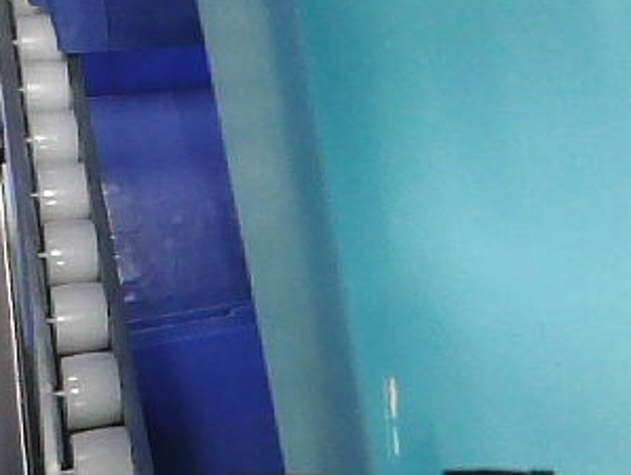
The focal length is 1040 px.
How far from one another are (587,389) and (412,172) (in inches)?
2.32

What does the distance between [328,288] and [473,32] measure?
108 millimetres

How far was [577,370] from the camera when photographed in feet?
0.708

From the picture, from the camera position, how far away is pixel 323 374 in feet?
0.475

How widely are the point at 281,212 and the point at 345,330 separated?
29 millimetres

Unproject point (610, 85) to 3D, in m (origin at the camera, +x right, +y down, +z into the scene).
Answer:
(0.062, -0.032, 0.216)

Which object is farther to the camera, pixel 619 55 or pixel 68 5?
pixel 68 5

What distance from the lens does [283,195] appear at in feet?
0.491

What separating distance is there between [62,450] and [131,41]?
194 mm

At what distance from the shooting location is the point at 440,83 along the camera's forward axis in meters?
0.223

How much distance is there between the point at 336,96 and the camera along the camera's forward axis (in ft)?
0.759

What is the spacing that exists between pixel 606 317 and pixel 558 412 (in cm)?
2.2

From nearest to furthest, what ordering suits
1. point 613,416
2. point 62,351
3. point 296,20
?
point 296,20 < point 613,416 < point 62,351

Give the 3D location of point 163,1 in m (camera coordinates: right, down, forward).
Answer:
(-0.071, -0.111, 0.497)

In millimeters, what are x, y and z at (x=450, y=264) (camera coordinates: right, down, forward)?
(29, 6, 223)

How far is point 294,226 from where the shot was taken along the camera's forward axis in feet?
0.480

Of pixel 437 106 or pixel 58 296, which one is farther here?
pixel 58 296

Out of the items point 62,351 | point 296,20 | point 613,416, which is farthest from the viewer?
point 62,351

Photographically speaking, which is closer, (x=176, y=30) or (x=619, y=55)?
(x=619, y=55)

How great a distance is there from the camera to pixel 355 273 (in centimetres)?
23.0

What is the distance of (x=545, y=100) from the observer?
8.56 inches

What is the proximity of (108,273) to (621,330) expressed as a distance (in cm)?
32.4

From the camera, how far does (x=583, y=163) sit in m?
0.216
